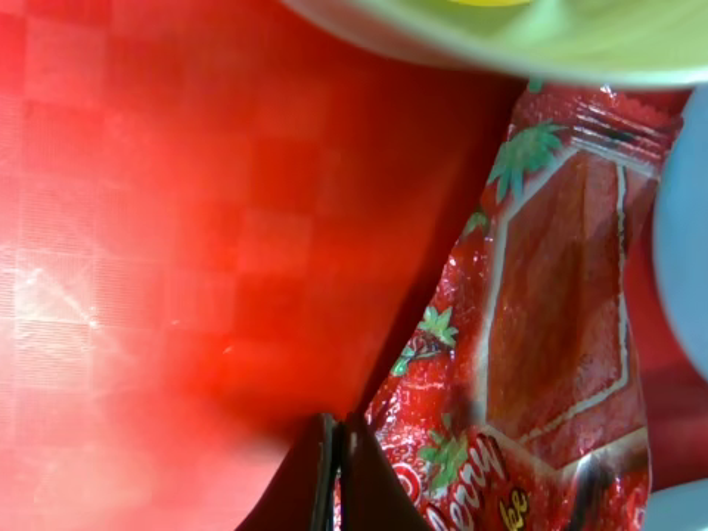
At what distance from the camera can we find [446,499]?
0.10 meters

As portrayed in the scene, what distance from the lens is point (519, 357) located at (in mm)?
96

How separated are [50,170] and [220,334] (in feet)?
0.13

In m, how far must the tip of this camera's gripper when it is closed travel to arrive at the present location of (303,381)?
0.01

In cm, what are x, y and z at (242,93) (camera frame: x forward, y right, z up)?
(8.3, -2.0, 3.0)

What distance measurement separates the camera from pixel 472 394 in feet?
0.33

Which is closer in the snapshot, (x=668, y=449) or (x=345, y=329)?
(x=345, y=329)

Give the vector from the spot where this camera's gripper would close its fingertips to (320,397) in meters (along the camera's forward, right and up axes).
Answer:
(0.003, -0.004, 0.007)

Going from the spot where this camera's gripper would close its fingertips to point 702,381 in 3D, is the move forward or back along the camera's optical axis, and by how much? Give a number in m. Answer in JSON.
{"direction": "forward", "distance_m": 0.019}

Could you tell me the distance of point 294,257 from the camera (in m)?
0.09

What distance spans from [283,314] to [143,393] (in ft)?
0.10

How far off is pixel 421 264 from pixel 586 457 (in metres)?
0.05

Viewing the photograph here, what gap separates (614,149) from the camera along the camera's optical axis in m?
0.09

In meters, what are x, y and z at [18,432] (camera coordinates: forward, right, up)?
(0.088, -0.063, -0.032)

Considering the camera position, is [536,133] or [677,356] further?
[677,356]

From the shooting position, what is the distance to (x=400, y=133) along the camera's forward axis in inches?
3.54

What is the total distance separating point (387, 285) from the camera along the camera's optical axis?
9.5cm

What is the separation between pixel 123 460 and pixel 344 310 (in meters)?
0.05

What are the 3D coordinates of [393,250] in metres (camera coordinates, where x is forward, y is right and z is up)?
(0.094, 0.008, 0.003)

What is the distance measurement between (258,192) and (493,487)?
0.243 feet

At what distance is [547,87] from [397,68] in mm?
28

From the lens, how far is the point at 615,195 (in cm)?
9.4

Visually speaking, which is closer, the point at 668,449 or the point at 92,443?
the point at 92,443

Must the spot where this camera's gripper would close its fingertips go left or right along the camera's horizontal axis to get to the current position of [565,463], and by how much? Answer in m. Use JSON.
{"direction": "right", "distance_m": 0.043}

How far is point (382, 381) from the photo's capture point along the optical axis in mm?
99
